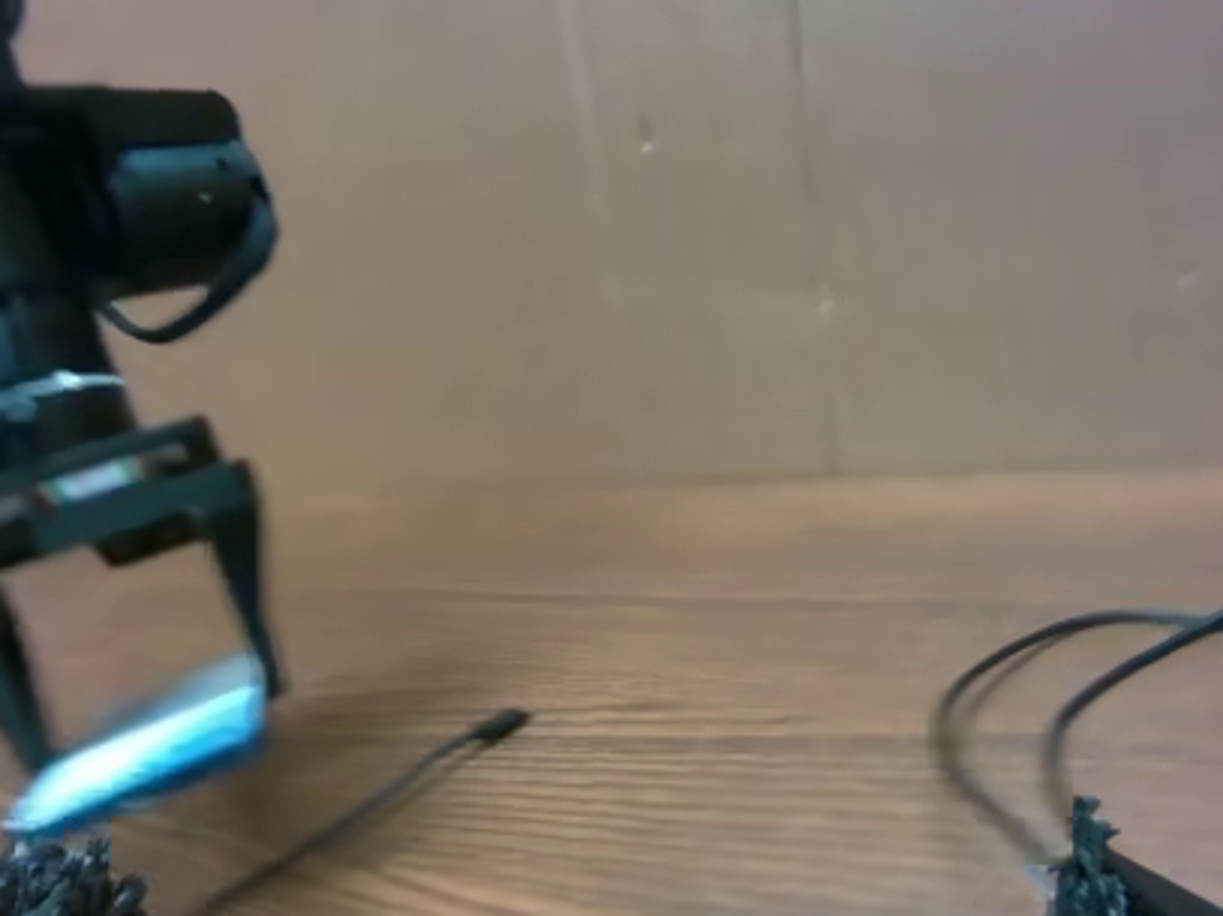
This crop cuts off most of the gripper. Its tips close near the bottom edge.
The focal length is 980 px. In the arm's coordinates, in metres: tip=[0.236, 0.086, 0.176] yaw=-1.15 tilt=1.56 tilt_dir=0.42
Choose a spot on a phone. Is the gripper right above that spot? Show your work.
Phone: pixel (145, 746)
Spot straight below the gripper: below the image
Offset right in the image ~ -0.154 m
Offset up in the image ~ 0.168 m
Image right, in the arm's axes = (cos(yaw), sin(yaw)) = (cos(-1.15), sin(-1.15)) = (0.408, -0.913)
Image up, in the arm's axes = (-sin(yaw), cos(yaw)) = (0.913, 0.408)
Move = offset right * image right + offset up * image up = -0.154 * (0.408, -0.913) + 0.168 * (0.913, 0.408) = (0.091, 0.209) m
Target = tip + move = (0.236, 0.086) + (0.091, 0.209) = (0.327, 0.295) m
Length of the move = sqrt(0.091**2 + 0.209**2) = 0.228 m
Lined up (within 0.02 m)? 0.228 >= 0.02, so no
